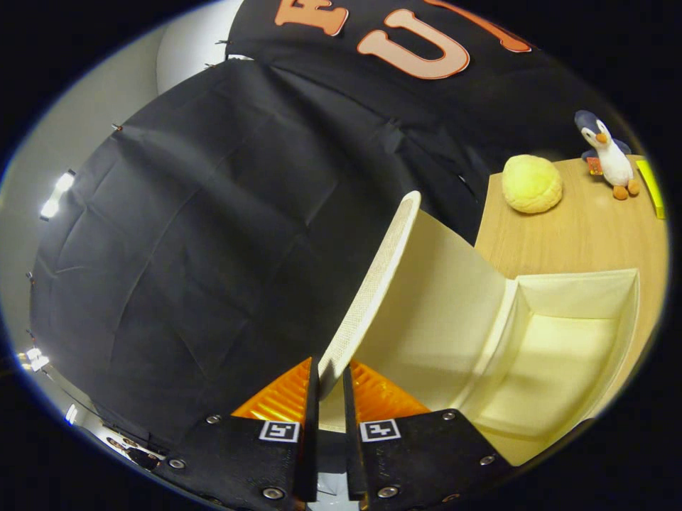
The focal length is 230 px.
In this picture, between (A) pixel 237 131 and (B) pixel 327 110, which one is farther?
(B) pixel 327 110

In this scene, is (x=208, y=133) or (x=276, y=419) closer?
(x=276, y=419)

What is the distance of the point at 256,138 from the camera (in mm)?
664

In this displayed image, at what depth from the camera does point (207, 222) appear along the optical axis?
1.943 ft

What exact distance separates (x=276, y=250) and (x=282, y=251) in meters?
0.02

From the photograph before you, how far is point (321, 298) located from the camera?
719 millimetres

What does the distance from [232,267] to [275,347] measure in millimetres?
308

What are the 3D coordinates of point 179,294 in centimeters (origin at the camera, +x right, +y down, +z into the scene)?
(-46.3, 12.6, 54.5)

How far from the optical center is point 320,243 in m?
0.73

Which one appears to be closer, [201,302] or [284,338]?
[201,302]

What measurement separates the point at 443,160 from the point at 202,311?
3.476 feet

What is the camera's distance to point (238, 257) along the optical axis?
0.63m

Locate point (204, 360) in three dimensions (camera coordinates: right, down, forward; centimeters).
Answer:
(-41.3, 36.7, 55.4)

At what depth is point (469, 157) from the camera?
0.78 metres

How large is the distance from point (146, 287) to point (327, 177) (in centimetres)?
71.0

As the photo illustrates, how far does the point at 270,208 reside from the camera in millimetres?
674

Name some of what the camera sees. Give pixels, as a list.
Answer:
- wooden table (585, 234)
- round yellow plush (531, 184)
- penguin plush (609, 152)
- cream storage box (627, 312)

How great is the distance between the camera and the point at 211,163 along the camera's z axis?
601mm
